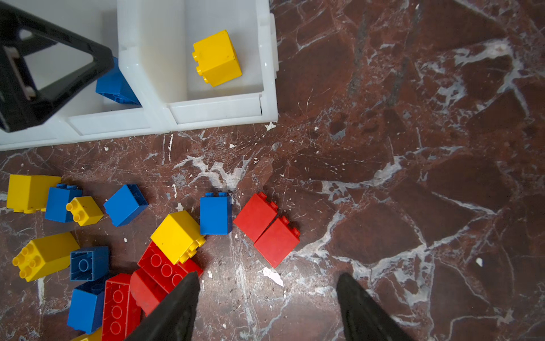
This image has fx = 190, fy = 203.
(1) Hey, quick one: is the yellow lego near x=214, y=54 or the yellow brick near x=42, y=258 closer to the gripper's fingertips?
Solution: the yellow lego
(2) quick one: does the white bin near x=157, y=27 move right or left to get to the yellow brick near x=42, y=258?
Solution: left
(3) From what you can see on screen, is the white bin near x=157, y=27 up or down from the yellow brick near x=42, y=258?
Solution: up
